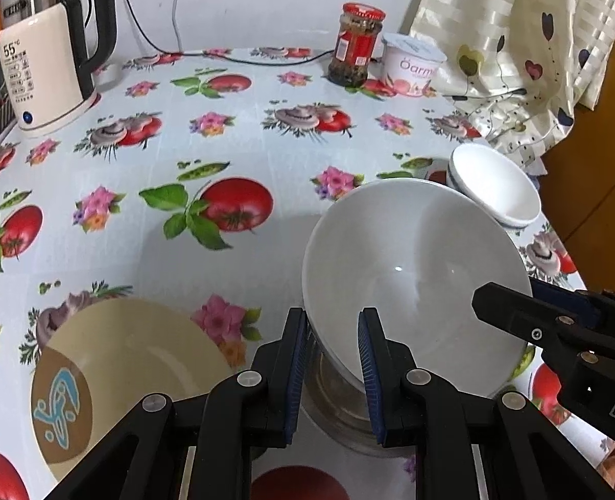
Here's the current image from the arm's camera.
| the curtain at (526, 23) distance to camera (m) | 0.436 |
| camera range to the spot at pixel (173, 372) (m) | 0.172 |
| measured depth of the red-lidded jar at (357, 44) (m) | 0.388 |
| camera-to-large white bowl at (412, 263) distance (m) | 0.175 |
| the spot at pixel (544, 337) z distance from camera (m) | 0.096 |
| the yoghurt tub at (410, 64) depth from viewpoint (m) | 0.419 |
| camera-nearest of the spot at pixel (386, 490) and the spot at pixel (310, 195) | spot at pixel (386, 490) |
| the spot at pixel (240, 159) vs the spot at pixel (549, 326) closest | spot at pixel (549, 326) |
